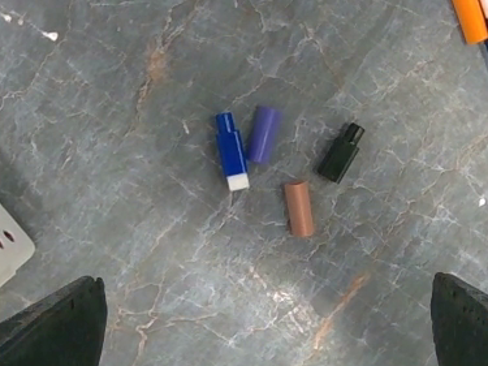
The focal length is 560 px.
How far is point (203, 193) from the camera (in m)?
0.317
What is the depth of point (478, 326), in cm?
11.3
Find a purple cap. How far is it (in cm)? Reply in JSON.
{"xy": [266, 121], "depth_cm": 30.3}
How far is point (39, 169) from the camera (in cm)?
31.0
